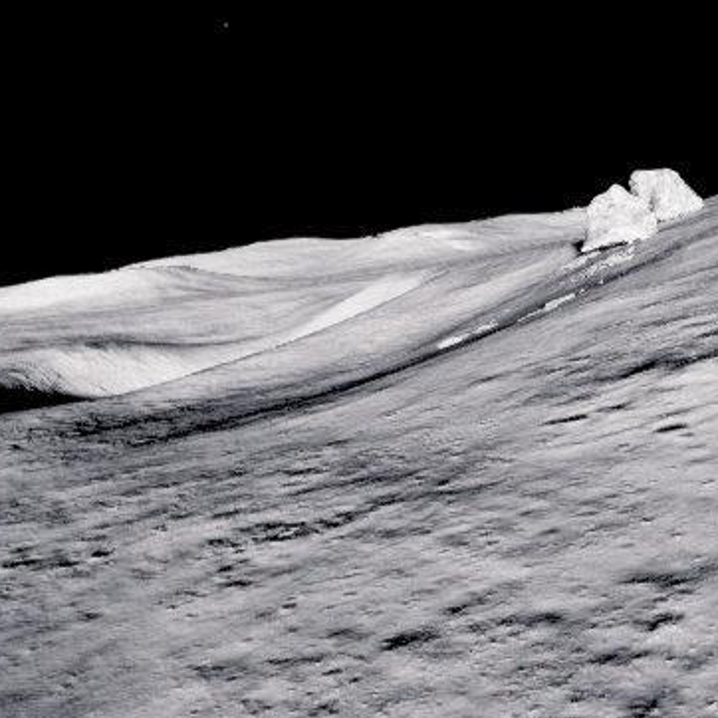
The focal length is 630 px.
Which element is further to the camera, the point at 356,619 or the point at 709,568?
the point at 356,619

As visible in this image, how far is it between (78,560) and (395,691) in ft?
46.2

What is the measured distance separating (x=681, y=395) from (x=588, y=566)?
809cm

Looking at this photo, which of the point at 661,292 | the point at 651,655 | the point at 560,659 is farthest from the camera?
the point at 661,292

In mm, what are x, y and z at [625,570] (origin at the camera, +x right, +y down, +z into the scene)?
(4792, 3785, 10787)

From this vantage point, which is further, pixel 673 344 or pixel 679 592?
pixel 673 344

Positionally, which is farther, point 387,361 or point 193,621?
point 387,361

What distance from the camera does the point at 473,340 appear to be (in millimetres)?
39357

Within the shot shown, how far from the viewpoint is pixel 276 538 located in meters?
17.6

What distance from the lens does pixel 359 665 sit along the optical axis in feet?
35.8

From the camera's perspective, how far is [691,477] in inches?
508

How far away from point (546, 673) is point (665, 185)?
66.7m

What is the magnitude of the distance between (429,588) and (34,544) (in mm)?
16793

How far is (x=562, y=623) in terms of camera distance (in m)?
10.1

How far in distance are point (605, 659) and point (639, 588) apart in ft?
5.70

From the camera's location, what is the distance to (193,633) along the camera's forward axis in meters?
13.9

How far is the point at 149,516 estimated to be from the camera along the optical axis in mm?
23237

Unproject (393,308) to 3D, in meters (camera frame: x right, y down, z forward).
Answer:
(4.77, -6.21, 78.68)

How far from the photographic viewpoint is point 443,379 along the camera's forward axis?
29142 millimetres

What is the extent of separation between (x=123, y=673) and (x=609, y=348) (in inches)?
738

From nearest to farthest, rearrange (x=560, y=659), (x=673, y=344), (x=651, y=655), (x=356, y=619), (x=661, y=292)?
(x=651, y=655) → (x=560, y=659) → (x=356, y=619) → (x=673, y=344) → (x=661, y=292)

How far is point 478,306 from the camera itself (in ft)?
206

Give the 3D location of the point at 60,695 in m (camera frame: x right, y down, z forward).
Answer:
(-5.55, 6.42, 13.19)
